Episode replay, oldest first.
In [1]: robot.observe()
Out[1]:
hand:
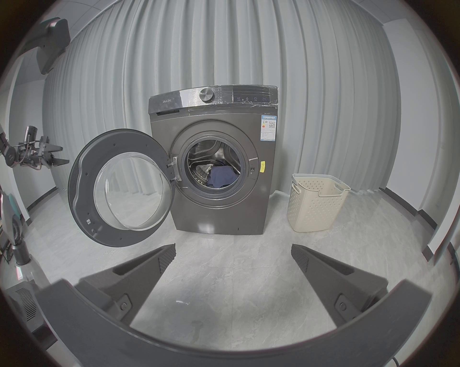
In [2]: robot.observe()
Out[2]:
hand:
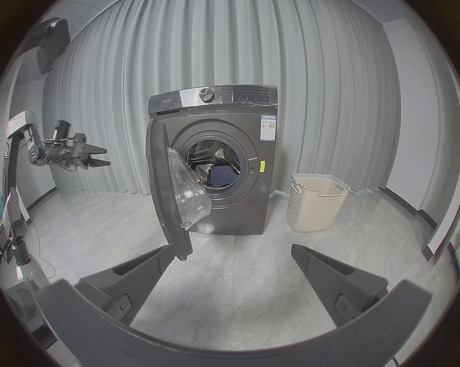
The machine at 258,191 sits 25.0 inches from the camera.
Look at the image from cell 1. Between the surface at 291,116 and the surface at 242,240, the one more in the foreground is the surface at 242,240.
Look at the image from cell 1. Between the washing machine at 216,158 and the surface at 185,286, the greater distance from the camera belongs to the washing machine at 216,158.
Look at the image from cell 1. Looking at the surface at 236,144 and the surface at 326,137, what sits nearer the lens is the surface at 236,144.
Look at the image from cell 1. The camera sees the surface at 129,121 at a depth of 36.0 inches.
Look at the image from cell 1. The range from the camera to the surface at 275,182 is 47.7 inches.
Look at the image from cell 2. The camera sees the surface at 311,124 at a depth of 37.3 inches.
